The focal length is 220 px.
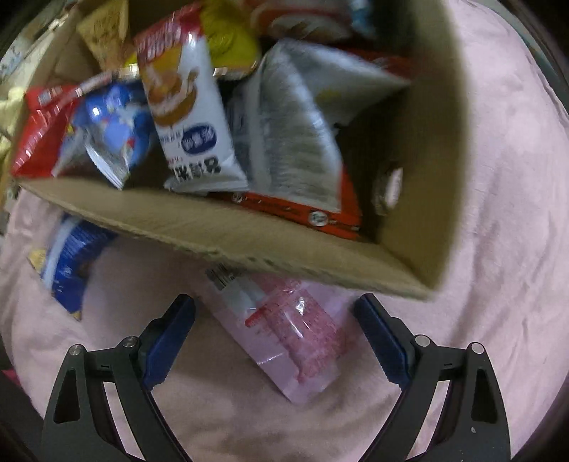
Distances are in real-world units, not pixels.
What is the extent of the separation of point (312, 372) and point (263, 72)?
0.155 metres

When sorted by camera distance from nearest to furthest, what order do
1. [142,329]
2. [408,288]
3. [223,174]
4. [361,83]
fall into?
[408,288] → [361,83] → [223,174] → [142,329]

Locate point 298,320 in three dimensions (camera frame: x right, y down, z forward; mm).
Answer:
(13, 47, 117)

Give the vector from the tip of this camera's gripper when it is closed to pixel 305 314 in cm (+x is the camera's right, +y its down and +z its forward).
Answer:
(1.6, 0.7, -1.2)

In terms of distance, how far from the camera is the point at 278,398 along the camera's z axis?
10.7 centimetres

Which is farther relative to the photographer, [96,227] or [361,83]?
[96,227]

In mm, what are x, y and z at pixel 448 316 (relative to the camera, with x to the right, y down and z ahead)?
(119, 55, 108)

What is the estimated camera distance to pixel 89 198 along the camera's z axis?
6.8 cm

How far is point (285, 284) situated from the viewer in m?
0.122

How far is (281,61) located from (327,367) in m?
0.155

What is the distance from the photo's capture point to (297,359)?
111 mm

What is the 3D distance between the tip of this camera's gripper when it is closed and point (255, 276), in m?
0.020

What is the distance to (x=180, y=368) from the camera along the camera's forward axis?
0.114 m

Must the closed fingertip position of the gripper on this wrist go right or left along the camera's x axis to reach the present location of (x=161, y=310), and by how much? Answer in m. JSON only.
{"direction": "left", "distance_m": 0.075}

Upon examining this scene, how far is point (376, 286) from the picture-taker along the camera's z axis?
0.048 meters

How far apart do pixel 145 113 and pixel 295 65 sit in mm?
85

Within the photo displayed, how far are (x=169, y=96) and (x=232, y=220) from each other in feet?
0.210

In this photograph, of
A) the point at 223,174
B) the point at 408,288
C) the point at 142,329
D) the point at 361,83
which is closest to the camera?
the point at 408,288

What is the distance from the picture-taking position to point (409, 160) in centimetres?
7.1

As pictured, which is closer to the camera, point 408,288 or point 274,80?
point 408,288

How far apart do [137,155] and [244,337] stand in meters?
0.116

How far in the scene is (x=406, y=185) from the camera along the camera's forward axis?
0.234 feet

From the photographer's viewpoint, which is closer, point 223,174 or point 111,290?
point 223,174

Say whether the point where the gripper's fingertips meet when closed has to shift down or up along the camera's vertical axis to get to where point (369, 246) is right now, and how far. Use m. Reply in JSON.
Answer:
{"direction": "up", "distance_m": 0.033}

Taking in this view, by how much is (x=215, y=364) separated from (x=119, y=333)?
0.257ft

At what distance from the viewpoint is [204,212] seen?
83 millimetres

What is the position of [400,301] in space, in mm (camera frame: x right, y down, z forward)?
(76, 40, 114)
